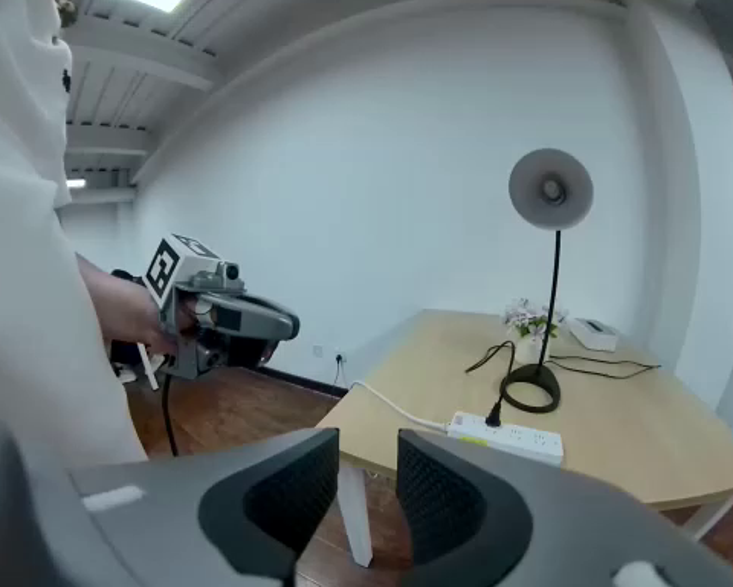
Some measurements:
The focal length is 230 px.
- Can you tell how far point (300, 190) is from the camera (metres)? Roughly is fine. Return JSON.
- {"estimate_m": 1.4}
- Can you tell how far point (439, 245) is from the camera (metres)? Roughly is fine. Return JSON.
- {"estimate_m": 1.1}
- Can you tell how far point (284, 416) is from the camera (metres)? Roughly is fine. Return JSON.
- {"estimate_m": 1.5}
- Can you tell how far point (417, 188) is from the camera (metres)? Roughly is fine. Return JSON.
- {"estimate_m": 1.1}
- Can you tell how far point (339, 194) is from the camera (metres)? Roughly is fine. Return JSON.
- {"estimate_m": 1.3}
- Can you tell how far point (422, 184) is from the camera (metres)? Roughly is fine. Return JSON.
- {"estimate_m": 1.1}
- I need to know if point (248, 239) is closer than 4.1 meters to the camera. Return JSON.
- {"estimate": true}
